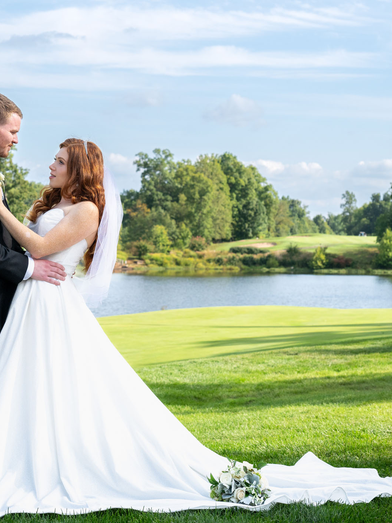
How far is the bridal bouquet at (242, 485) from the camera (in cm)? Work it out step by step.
Edges: (208, 480), (268, 480)
True span: about 36.0 cm
Span in pixels = 268 - 208 = 60 px
Focal length: about 630 px
Depth = focal length * true span / span in pixels = 630 * 36.0 / 60 = 378.0 cm
